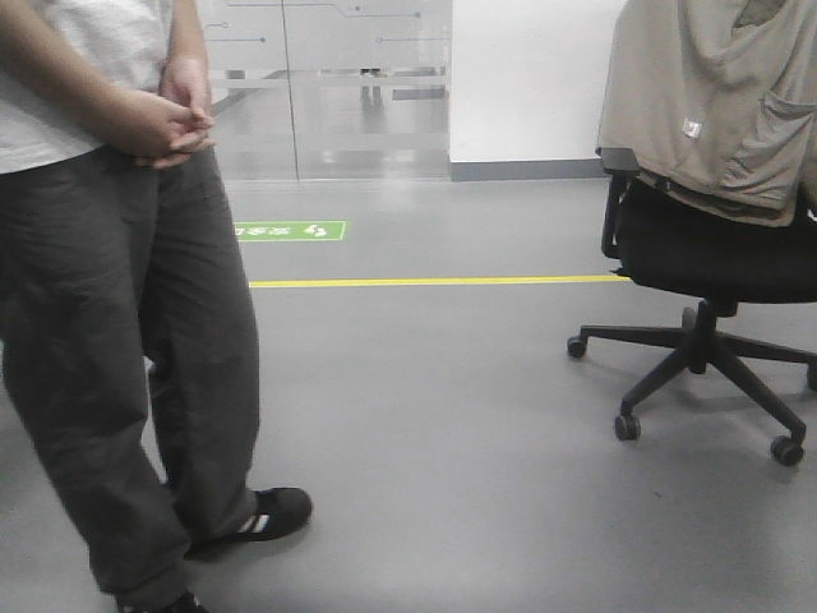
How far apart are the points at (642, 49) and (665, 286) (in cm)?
67.7
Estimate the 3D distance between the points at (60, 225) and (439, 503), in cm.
92.2
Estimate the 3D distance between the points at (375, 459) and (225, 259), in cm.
70.6
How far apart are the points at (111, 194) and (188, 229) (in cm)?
14.5
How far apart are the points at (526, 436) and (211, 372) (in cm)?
84.8
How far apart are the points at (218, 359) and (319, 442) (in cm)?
60.8
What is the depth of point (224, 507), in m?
1.10
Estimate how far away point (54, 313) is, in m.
0.80
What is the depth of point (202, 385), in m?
1.00
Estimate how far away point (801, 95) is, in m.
1.49
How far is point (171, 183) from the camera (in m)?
0.87
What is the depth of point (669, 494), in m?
1.34
